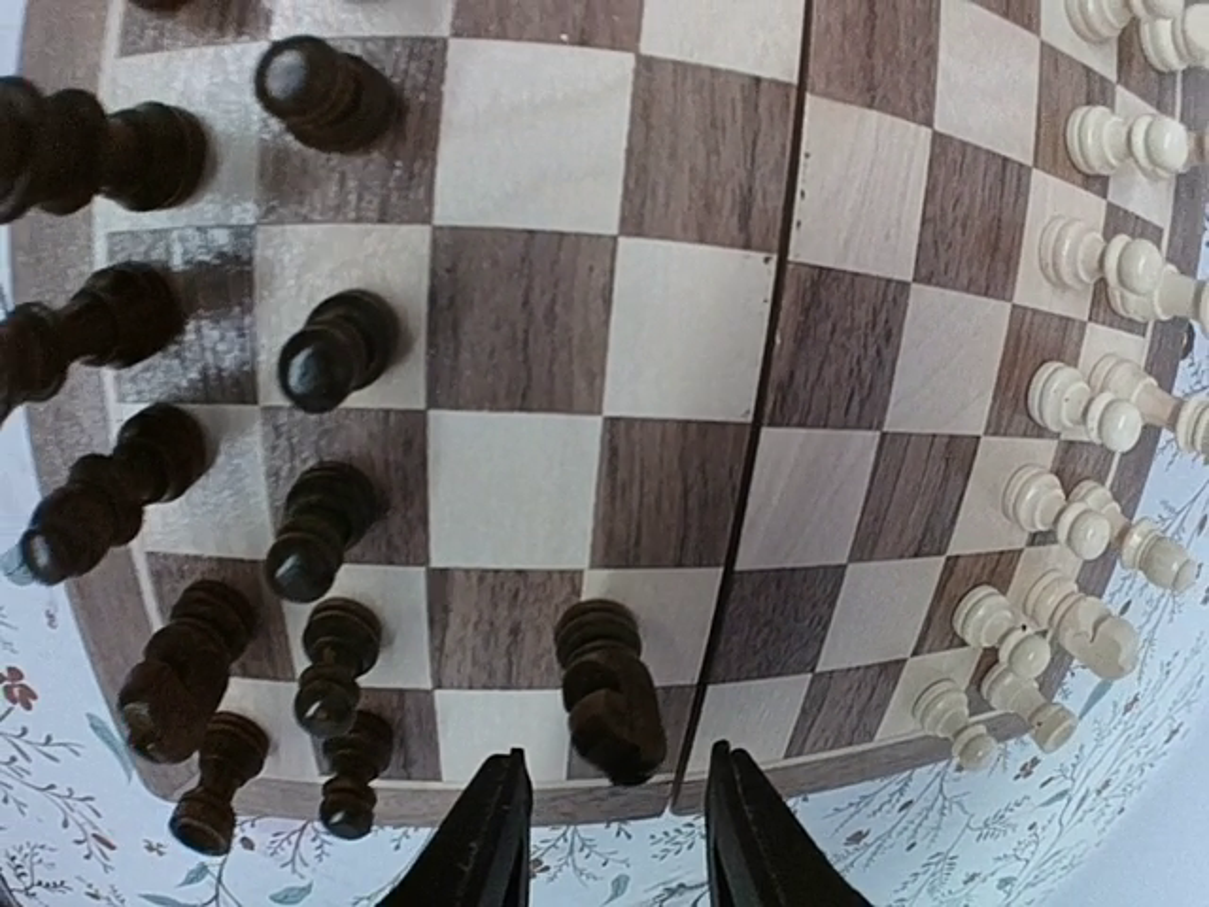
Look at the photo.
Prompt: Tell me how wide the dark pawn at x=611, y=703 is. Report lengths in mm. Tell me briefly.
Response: Just about 16 mm.

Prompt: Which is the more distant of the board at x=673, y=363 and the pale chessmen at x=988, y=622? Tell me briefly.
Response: The pale chessmen, by depth.

